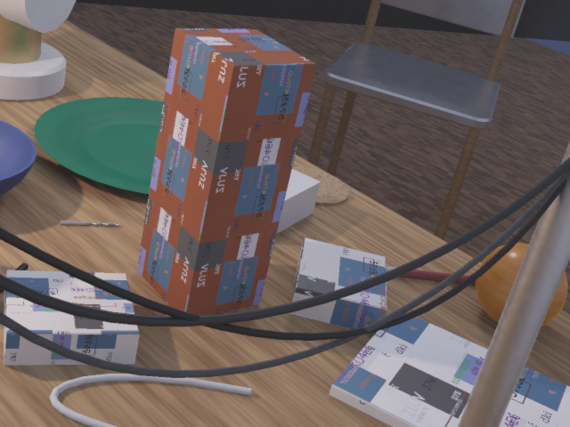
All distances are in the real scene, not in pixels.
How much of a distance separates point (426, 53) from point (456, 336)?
12.875 feet

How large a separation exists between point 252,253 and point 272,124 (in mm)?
108

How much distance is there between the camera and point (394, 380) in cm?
62.5

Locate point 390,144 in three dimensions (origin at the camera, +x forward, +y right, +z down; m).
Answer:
(3.144, 0.388, -0.254)

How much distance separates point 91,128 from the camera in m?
0.919

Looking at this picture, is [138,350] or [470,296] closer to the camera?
[138,350]

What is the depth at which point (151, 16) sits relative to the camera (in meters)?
3.979

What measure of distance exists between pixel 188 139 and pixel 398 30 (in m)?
4.351

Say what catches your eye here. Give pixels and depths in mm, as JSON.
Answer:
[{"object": "box", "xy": [335, 274], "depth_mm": 709}]

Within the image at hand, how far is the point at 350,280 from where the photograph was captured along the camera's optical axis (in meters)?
0.705

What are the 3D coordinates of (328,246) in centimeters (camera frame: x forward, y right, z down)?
(74.9, 3.8, 2.9)

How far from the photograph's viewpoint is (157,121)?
0.973 metres

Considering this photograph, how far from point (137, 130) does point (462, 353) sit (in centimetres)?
45.3

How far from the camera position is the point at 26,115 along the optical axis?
0.927 metres

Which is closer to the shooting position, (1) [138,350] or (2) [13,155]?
(1) [138,350]

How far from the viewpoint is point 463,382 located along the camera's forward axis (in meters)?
0.641

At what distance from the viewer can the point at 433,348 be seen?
26.53 inches

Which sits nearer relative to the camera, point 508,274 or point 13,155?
point 508,274
